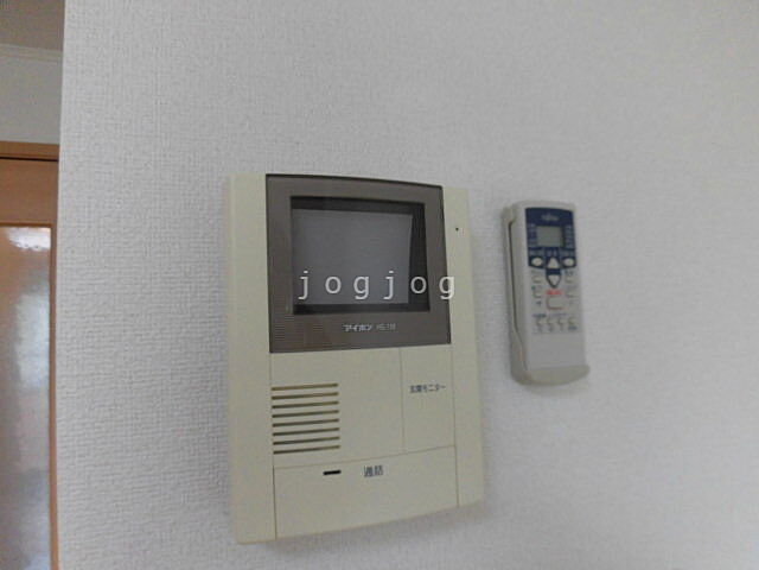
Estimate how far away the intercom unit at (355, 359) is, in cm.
35.8
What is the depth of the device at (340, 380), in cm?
35.8
